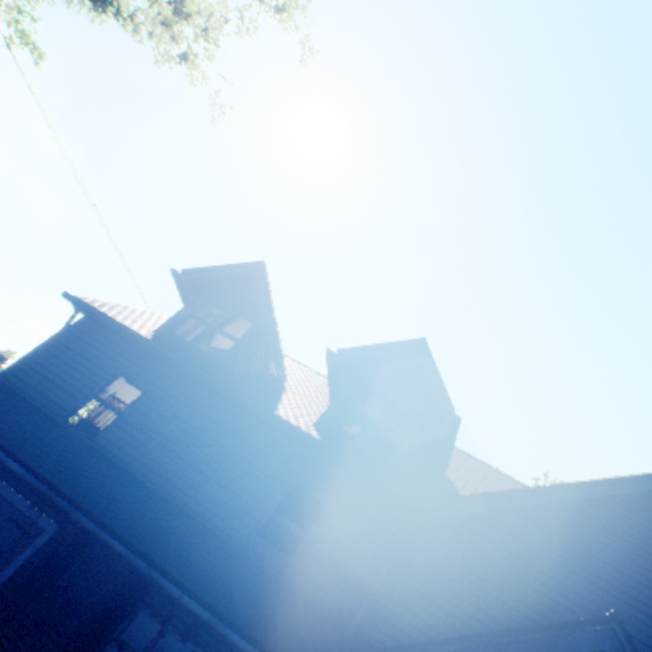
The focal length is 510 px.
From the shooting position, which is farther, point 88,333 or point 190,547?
point 88,333

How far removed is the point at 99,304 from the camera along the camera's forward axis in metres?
14.1

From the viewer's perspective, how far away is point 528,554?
29.4ft

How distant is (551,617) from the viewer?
824 cm

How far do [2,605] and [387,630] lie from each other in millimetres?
6503

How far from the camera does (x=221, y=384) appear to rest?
454 inches

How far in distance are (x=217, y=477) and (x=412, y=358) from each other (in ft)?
17.3

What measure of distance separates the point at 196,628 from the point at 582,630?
6223 millimetres

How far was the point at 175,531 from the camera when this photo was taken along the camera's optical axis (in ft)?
30.4

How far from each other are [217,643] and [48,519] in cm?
408

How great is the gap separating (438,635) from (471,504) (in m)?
2.28

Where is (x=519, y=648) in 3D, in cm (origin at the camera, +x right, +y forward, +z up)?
(225, 551, -375)

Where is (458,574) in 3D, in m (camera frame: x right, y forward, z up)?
(2.44, 8.85, -4.57)

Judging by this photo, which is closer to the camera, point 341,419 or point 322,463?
point 322,463

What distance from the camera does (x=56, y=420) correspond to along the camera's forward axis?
38.2ft

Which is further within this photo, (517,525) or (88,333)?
(88,333)

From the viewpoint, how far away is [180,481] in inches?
414

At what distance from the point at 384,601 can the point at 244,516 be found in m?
3.08

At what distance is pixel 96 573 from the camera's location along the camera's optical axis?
31.0ft

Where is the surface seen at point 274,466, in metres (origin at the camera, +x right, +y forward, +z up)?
(-0.99, 10.57, -2.94)

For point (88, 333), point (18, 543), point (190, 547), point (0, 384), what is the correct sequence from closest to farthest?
point (190, 547) < point (18, 543) < point (0, 384) < point (88, 333)

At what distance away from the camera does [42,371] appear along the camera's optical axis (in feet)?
41.4

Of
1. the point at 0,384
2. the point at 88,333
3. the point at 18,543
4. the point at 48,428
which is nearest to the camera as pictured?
the point at 18,543
